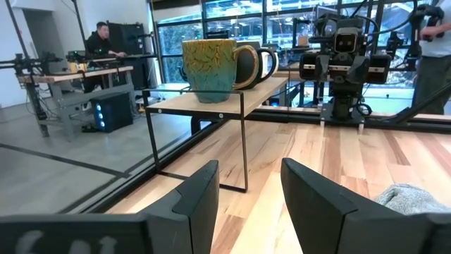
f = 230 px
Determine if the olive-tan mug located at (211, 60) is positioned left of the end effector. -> yes
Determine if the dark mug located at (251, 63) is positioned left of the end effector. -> no
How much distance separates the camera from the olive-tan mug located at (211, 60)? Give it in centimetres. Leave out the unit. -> 38.9
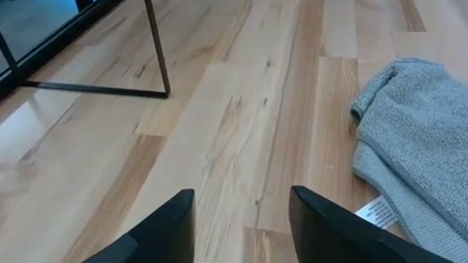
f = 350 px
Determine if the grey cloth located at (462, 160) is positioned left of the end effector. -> no
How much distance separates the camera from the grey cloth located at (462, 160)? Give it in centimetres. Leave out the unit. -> 26.3
